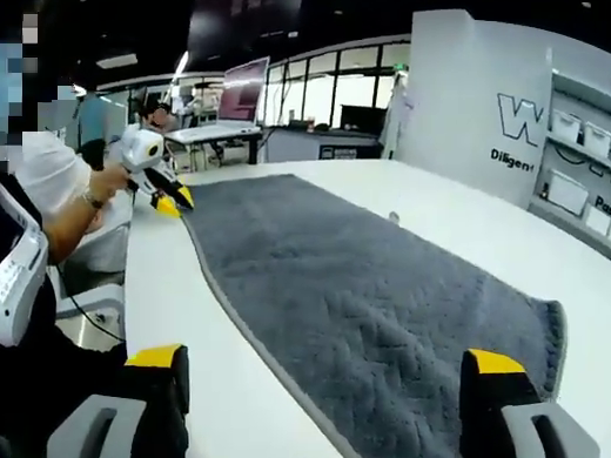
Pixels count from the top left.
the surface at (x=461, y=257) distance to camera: 351 millimetres.
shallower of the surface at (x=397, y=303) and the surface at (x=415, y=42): The surface at (x=397, y=303).
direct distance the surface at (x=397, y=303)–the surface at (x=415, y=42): 3169 millimetres.
